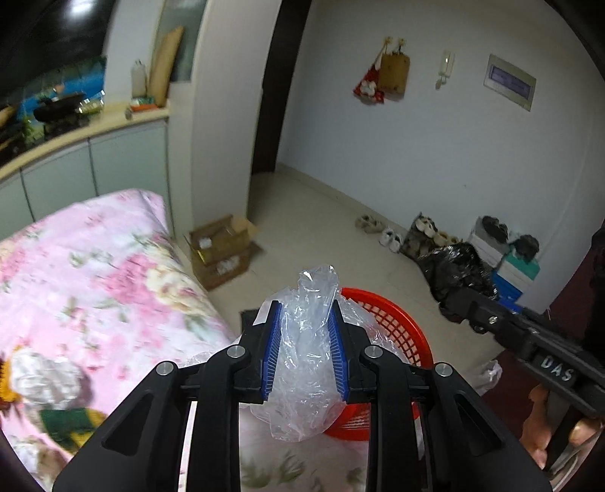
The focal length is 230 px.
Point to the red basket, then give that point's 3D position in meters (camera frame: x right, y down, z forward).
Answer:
(407, 341), at (0.151, 0.129, 0.295)

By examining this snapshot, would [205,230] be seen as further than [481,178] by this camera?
No

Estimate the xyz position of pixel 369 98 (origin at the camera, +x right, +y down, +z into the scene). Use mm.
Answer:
(515, -1167, 1454)

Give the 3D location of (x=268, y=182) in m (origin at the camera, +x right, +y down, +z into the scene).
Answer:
(-0.320, -0.656, 2.126)

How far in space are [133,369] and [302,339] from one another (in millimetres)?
171

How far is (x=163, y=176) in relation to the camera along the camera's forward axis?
0.96m

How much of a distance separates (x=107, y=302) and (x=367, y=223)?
1726 millimetres

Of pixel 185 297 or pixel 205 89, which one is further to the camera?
pixel 205 89

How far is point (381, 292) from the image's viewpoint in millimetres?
1291

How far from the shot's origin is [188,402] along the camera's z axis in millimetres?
63

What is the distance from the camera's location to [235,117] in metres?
0.81

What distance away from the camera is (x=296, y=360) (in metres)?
0.11

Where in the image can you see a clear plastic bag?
[308,363]

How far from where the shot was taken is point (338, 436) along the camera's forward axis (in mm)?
167

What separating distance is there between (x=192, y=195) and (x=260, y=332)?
945 mm

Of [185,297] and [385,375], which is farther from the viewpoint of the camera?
[185,297]

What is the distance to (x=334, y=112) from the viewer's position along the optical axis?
68.67 inches

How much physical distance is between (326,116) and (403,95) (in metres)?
0.72

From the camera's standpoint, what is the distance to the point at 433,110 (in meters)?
1.24
